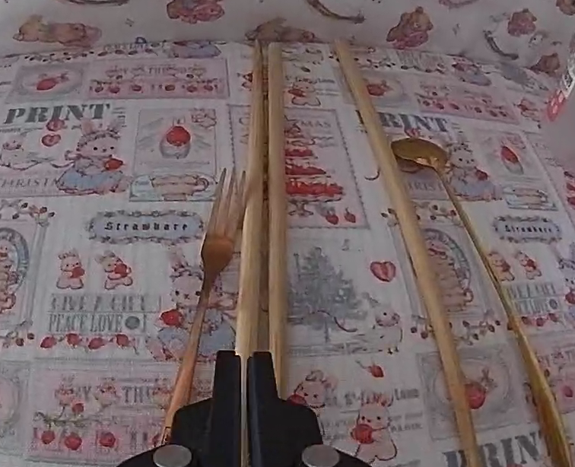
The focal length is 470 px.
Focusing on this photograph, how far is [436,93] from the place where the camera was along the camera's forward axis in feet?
0.84

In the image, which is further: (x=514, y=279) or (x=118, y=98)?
(x=118, y=98)

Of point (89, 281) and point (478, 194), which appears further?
point (478, 194)

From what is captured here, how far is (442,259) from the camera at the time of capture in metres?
0.19

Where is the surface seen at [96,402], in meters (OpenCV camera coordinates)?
(-0.059, 0.054, 0.132)

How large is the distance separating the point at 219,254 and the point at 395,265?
6.9cm

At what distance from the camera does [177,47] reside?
9.47 inches

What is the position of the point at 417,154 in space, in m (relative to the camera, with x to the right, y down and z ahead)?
(0.063, -0.038, 0.217)

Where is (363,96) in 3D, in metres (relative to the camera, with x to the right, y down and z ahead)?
(0.041, -0.071, 0.233)

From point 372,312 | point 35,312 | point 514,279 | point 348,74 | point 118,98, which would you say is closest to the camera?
point 35,312

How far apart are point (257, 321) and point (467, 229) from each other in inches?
4.15

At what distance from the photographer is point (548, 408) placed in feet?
0.50

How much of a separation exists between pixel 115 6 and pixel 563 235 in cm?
25.6

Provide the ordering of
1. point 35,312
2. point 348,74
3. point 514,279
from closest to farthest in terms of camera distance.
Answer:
1. point 35,312
2. point 514,279
3. point 348,74

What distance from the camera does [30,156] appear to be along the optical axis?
0.600ft

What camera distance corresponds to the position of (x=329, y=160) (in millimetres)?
208

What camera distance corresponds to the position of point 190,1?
0.22 m

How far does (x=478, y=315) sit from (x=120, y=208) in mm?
148

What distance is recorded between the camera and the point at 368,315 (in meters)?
0.17

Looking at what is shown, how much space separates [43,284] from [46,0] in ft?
0.48

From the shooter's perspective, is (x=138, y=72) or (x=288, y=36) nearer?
(x=138, y=72)

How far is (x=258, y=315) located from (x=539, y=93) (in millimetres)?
264

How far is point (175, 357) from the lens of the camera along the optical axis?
0.15 metres
